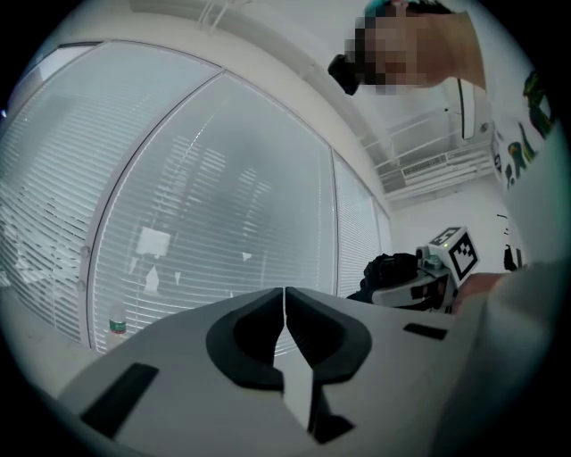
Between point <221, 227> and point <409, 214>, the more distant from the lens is point <409, 214>.
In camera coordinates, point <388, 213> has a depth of 2.224 metres.
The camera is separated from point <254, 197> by 0.532 metres.
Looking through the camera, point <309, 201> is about 0.738 metres away.
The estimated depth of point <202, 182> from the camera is 0.410 metres.
